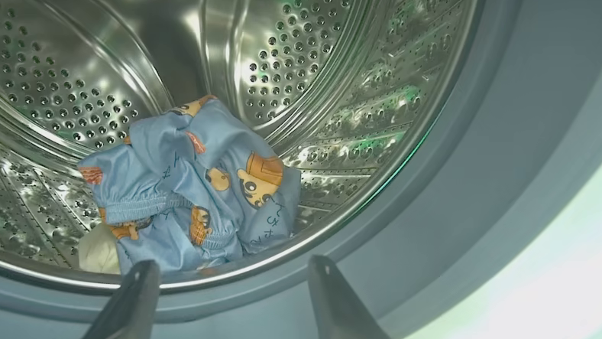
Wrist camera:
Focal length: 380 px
camera to the point at column 202, row 262 distance pls
Answer: 10.8 inches
What's the camera depth reading for the point at column 359, row 235?
Answer: 8.5 inches
Can you tell if the point at column 537, row 297 is more than 3.2 inches away from the camera?
Answer: Yes
